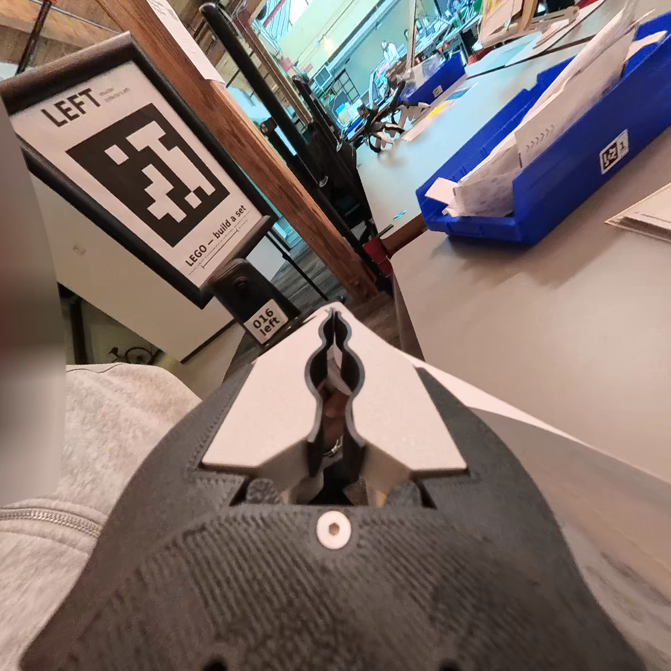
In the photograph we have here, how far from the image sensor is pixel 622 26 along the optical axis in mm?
297

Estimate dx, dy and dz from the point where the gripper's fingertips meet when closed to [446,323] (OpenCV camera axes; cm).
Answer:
(15.3, -0.2, 23.4)

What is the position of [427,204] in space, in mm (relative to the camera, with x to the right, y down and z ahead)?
(166, -235, 507)

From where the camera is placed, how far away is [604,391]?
223 mm

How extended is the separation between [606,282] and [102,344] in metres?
5.756

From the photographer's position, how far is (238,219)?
50.3 cm

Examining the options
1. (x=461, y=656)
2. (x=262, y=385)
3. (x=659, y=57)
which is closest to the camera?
(x=461, y=656)

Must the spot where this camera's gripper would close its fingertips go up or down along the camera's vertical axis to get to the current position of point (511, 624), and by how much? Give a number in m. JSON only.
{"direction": "down", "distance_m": 0.056}

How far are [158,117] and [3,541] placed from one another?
1.700ft

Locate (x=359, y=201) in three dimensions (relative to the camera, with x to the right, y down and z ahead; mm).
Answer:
(186, -1044, 2193)

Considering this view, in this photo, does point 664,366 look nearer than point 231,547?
No

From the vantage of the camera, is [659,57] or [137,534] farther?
[659,57]

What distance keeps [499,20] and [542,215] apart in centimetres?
93.3

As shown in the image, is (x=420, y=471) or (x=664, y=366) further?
(x=664, y=366)

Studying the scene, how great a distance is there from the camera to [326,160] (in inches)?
75.85

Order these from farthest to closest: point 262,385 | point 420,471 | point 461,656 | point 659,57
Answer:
point 659,57 → point 262,385 → point 420,471 → point 461,656

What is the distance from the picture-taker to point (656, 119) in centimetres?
34.2

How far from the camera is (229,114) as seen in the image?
141.2 centimetres

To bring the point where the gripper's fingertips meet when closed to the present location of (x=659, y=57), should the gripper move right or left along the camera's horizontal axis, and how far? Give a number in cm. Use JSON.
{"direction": "right", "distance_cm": 34.8}

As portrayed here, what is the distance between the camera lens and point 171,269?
423 millimetres

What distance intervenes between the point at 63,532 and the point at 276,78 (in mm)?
6508

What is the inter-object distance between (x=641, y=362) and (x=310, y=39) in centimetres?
681.5

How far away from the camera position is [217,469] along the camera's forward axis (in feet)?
0.209

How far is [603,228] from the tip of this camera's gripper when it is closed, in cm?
36.5

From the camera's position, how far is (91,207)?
360mm

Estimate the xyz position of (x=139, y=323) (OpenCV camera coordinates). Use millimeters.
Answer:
(-2993, -179, 4294)

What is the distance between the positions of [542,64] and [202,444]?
1.137 meters
